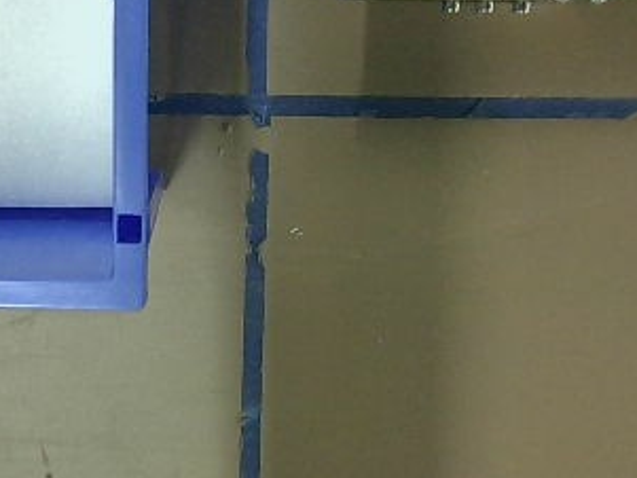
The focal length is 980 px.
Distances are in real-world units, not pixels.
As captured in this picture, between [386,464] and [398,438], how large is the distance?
0.015 m

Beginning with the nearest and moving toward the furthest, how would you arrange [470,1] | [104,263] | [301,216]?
[104,263] → [470,1] → [301,216]

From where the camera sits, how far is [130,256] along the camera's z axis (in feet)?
1.119

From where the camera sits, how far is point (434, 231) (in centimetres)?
49.1

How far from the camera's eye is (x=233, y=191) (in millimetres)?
477

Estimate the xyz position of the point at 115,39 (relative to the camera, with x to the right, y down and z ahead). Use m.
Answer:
(-0.069, -0.068, 0.328)

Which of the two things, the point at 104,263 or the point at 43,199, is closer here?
the point at 104,263

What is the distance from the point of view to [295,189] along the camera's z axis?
0.480 meters

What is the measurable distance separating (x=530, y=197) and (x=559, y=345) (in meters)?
0.077

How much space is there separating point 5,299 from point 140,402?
168 mm

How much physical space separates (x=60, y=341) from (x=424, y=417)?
18.8 centimetres

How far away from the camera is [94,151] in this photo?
433 millimetres

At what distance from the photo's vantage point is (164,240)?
47.8 cm

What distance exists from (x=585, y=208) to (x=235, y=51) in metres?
0.186

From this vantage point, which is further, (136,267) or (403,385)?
(403,385)

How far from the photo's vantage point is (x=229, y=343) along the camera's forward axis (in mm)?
491

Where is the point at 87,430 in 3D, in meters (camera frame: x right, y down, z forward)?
(-0.118, 0.098, 0.492)

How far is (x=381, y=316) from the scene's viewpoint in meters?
0.497

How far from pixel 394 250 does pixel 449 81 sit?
86mm

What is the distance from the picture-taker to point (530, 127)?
48.7 cm

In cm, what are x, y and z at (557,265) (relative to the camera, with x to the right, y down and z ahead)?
(11.6, 1.3, 50.1)

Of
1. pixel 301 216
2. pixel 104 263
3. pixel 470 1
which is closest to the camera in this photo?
pixel 104 263

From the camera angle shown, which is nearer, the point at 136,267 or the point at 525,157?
the point at 136,267
